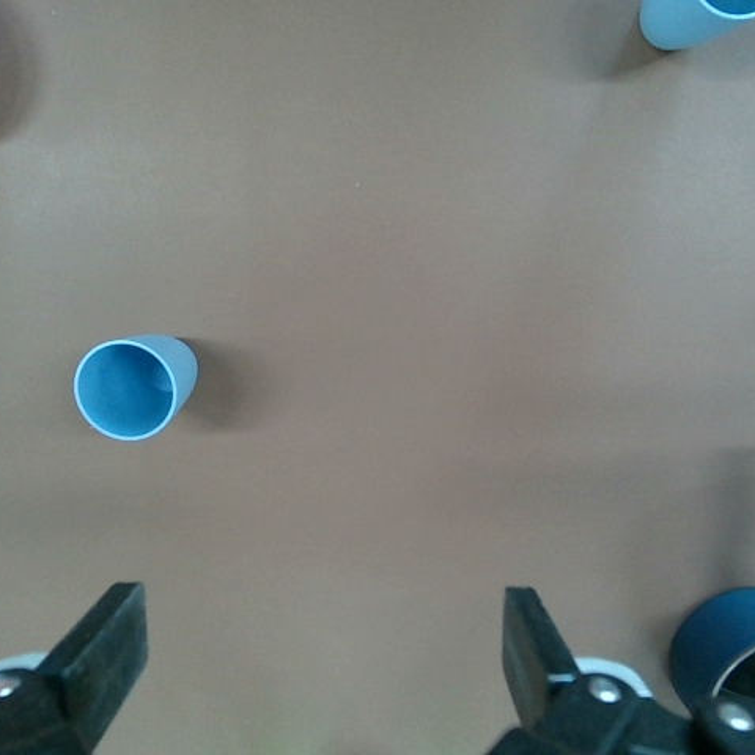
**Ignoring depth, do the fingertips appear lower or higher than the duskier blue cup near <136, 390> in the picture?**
lower

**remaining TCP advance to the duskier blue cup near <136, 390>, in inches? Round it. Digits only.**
15

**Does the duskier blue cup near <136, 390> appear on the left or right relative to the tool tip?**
left

